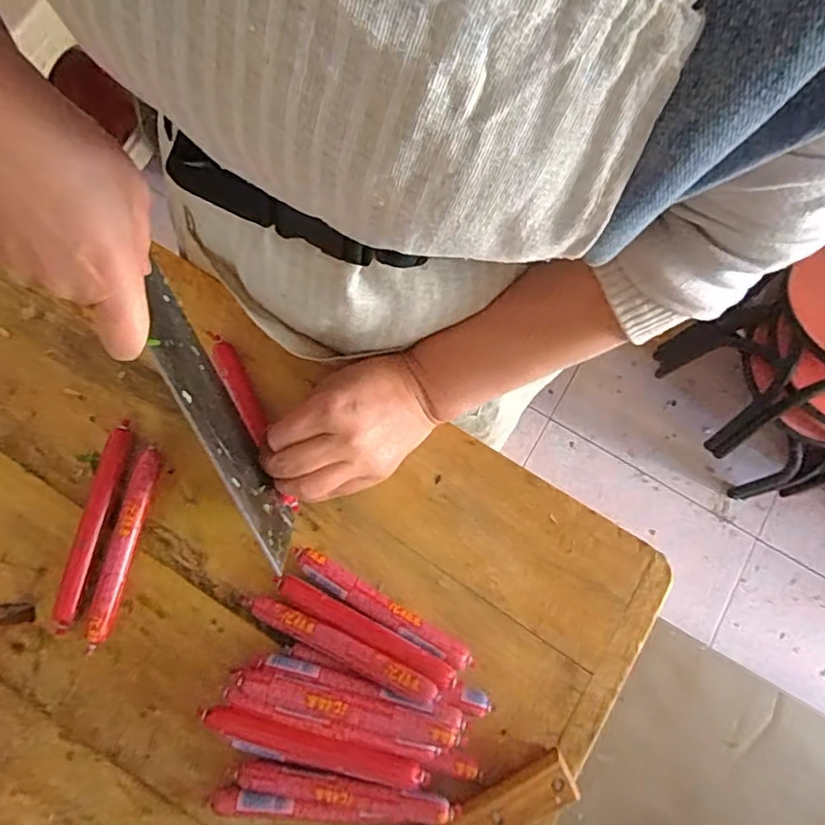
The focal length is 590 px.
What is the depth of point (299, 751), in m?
0.367
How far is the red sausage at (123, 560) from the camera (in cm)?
40.9
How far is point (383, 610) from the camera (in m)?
0.398
